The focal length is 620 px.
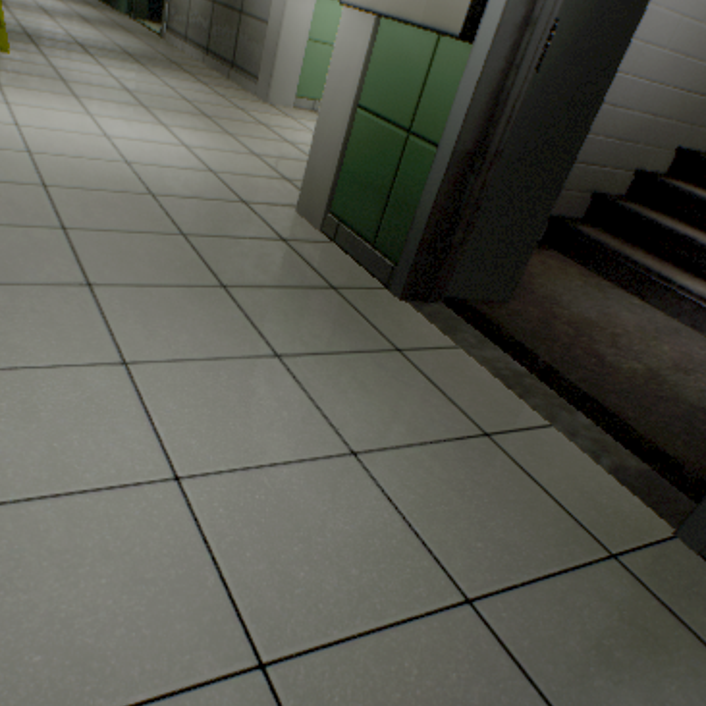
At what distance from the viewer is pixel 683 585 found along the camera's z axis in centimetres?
160

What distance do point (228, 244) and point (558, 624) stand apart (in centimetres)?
203

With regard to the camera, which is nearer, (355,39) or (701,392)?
(701,392)

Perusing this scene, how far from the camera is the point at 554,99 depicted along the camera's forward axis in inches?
101

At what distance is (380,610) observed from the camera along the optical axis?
1.24m

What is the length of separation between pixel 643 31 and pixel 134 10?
8.55 metres

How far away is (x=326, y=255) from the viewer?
2969 millimetres

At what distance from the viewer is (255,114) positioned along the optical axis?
18.3 ft

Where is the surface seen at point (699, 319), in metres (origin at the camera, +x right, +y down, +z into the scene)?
(1.78, -0.15, 3.46)

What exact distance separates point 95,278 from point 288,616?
147 cm

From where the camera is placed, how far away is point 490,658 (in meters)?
1.22

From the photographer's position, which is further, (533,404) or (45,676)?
(533,404)

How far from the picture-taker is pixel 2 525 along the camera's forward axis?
1131 millimetres

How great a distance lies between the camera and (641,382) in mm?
2660

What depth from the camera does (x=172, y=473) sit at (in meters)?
1.40

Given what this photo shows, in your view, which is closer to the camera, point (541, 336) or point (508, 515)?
point (508, 515)

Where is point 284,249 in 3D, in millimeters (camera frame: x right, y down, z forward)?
(-329, -464, 2883)

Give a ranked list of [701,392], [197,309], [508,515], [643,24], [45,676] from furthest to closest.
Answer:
1. [643,24]
2. [701,392]
3. [197,309]
4. [508,515]
5. [45,676]

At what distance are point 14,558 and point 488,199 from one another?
7.37 ft

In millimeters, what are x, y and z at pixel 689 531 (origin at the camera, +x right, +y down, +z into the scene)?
(903, 493, 1743)

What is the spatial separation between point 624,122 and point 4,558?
4.15 m

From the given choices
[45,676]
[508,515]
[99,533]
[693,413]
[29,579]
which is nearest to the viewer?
[45,676]

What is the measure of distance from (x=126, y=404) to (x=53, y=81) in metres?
4.10
